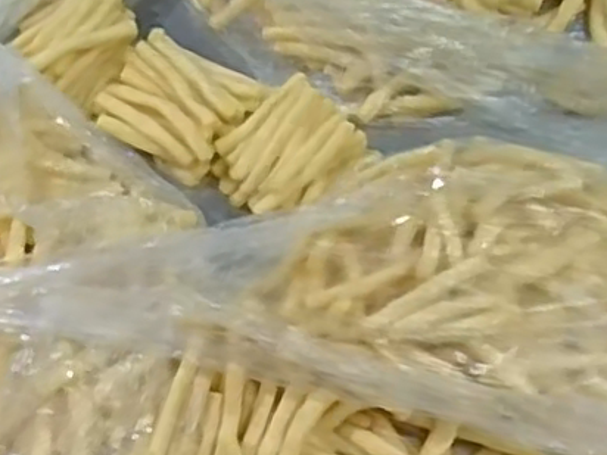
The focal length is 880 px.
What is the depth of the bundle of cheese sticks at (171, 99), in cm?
70.9
